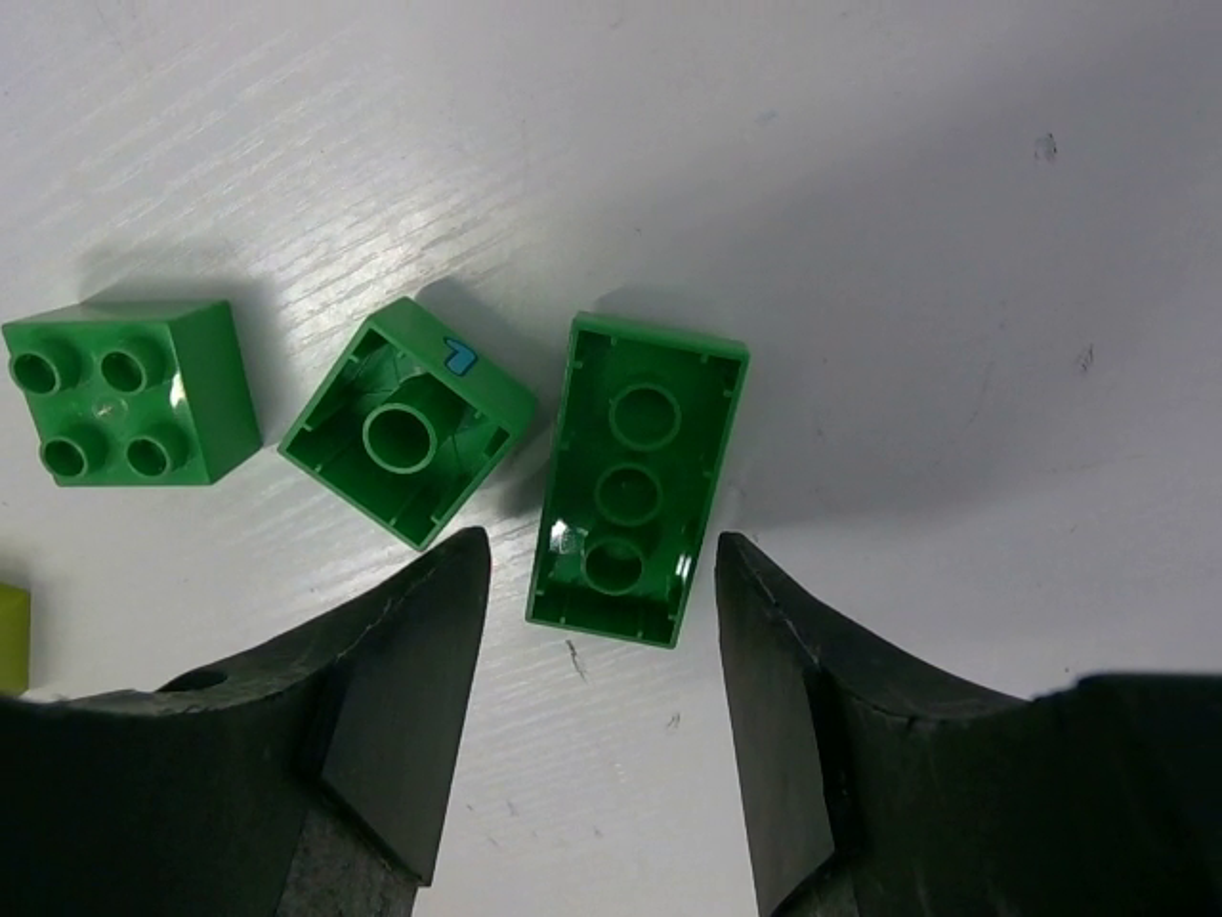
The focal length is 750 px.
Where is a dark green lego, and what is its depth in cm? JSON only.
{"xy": [138, 396], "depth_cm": 13.5}
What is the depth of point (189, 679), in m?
0.08
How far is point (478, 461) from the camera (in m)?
0.14
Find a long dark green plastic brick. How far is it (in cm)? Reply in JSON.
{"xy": [652, 392], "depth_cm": 14.0}
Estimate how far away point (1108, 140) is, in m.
0.13
